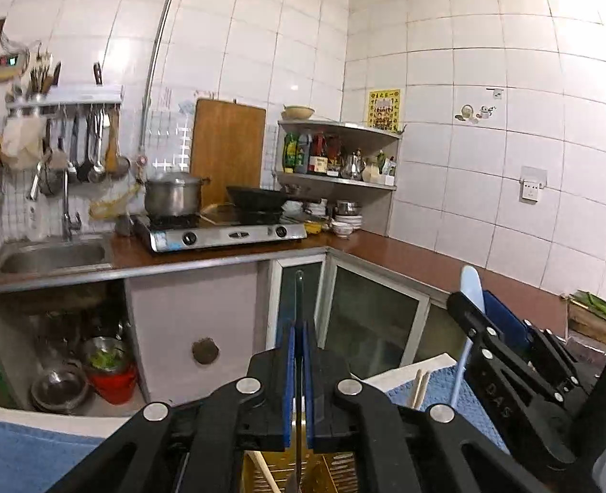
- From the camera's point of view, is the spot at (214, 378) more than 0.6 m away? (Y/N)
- Y
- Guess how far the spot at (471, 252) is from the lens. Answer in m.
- roughly 1.41 m
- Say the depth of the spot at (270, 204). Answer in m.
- roughly 1.35 m
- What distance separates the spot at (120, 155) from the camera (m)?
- roughly 1.18 m
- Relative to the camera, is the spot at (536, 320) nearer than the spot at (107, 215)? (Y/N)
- Y
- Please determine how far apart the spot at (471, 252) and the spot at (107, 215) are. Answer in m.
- roughly 1.85 m
